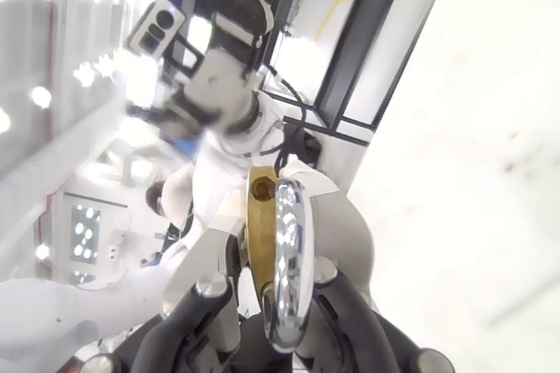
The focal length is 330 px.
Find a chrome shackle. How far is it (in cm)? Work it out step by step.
Position in the image: (290, 256)
Edges: (287, 350), (298, 181)
Size in the image = √((298 − 287)² + (350 − 181)²) = 169 px
True size ≈ 4.5 cm
Distance from the camera = focal length × true size / size in the image = 330 × 4.5 / 169 = 8.8 cm
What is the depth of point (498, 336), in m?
0.286
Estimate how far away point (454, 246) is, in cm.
35.9
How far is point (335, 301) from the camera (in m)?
0.084
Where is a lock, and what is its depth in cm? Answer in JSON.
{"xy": [259, 228], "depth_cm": 10.2}
